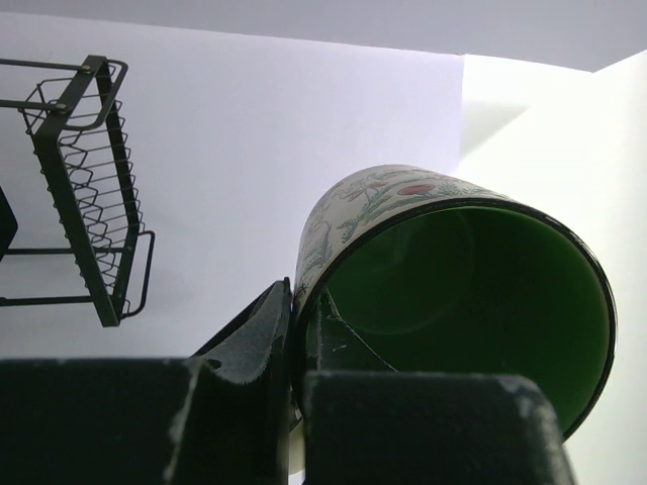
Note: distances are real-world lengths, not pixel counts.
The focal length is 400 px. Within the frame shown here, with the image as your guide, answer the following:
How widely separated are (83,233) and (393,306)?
33.4 centimetres

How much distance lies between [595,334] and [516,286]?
3.8 centimetres

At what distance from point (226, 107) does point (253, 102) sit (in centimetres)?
4.9

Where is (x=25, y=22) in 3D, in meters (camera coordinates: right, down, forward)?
(-0.486, -0.365, 0.644)

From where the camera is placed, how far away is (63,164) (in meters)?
0.337

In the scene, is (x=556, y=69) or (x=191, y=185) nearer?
(x=191, y=185)

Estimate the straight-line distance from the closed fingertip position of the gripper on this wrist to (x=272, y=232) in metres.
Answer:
0.604

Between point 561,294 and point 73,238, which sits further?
point 73,238

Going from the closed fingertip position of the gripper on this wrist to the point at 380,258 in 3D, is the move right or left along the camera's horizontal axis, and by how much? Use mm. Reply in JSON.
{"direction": "right", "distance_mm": 35}

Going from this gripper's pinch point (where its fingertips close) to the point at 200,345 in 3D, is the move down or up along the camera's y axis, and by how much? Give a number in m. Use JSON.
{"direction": "down", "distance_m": 0.165}

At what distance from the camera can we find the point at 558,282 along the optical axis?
0.472 feet

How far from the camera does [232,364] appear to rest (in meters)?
0.075

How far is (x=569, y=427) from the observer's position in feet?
0.432

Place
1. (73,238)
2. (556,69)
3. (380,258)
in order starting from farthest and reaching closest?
1. (556,69)
2. (73,238)
3. (380,258)

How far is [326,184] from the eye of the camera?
0.767 m

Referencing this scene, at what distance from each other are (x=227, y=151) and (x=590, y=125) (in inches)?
33.84

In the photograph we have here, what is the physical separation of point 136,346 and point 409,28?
2.473 feet

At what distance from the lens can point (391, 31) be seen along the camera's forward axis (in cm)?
72.6

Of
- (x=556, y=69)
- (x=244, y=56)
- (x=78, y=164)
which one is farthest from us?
(x=556, y=69)

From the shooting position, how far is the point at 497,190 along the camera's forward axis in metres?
0.916

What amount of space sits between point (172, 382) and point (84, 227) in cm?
41.5

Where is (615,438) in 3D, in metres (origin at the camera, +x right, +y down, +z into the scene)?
(0.806, 0.531, 1.077)

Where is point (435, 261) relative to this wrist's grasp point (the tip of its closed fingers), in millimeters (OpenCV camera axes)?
(62, -10, 47)

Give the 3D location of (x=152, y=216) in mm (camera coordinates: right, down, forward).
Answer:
(-300, -50, 695)

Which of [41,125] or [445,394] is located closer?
[445,394]

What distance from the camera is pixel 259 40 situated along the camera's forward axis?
72.9 cm

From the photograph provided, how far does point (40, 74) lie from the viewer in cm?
64.9
